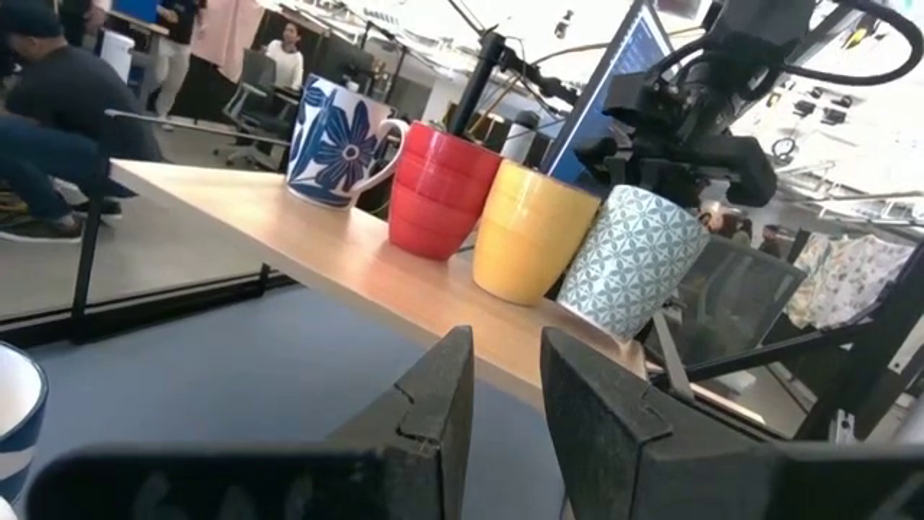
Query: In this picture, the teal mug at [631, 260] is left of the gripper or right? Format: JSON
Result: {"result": "right"}
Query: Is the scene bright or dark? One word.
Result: Bright
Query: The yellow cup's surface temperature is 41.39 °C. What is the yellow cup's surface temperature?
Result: The yellow cup's surface temperature is 41.39 °C.
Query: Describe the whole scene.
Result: Four cups stand in a row on a wooden shelf, seen at a tilt, with a blue-grey surface below and part of another cup at the left edge. Dark gripper fingers reach in from the bottom. Behind the shelf is a busy workspace with people, chairs, a screen and black robotic equipment.
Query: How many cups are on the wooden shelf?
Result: Four cups
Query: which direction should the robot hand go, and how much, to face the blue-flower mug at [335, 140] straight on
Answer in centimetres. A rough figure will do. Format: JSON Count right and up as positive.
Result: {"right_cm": -13, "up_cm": 2}
